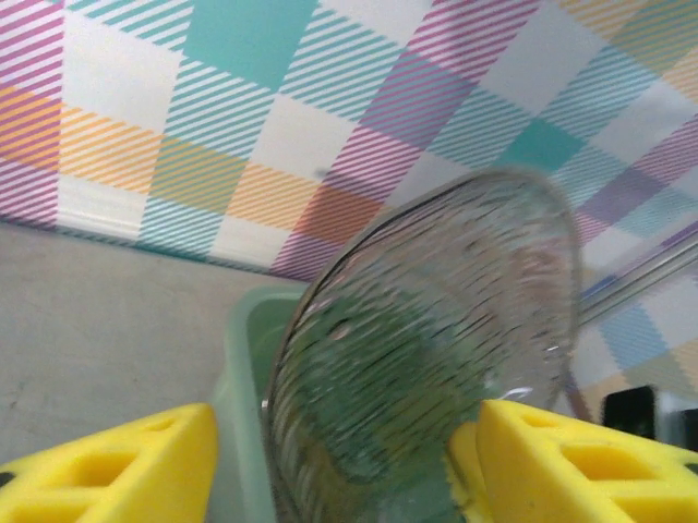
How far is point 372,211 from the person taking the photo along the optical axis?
54.8cm

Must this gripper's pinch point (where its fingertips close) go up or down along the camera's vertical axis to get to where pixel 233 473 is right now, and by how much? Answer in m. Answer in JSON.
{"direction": "down", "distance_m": 0.124}

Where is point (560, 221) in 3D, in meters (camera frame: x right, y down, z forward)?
(0.080, -0.015, 0.156)

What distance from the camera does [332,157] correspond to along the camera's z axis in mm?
472

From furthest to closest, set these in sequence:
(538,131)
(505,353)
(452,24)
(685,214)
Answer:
(685,214) > (538,131) > (452,24) > (505,353)

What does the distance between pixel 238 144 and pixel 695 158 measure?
1.859 feet

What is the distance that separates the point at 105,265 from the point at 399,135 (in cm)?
36.5

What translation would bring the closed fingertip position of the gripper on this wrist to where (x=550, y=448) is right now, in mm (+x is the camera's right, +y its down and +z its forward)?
(33, -5, -24)

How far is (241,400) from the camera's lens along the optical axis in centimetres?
27.7

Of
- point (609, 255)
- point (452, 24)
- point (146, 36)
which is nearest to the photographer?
point (146, 36)

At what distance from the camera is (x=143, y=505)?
0.06 metres

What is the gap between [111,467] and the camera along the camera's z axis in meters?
0.07

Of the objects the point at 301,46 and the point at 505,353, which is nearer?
the point at 505,353

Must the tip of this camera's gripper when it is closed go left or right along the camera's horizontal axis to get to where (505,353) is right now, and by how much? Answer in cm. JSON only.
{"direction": "right", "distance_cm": 6.8}

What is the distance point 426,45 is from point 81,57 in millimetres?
298

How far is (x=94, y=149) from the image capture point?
42.7 centimetres

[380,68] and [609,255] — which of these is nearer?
[380,68]

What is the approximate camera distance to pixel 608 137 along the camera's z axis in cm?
49.7

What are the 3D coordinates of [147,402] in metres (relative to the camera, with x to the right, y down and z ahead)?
(-0.196, 0.140, 0.427)

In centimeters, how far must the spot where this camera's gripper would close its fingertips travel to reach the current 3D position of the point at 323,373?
5.6

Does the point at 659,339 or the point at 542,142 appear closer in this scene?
the point at 542,142

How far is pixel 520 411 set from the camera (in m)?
0.08

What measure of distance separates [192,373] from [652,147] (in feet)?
1.98

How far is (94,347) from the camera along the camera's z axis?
1.420 ft

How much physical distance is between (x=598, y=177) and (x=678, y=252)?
0.28m

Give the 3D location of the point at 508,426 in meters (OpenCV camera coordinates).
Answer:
(0.030, 0.030, 0.078)
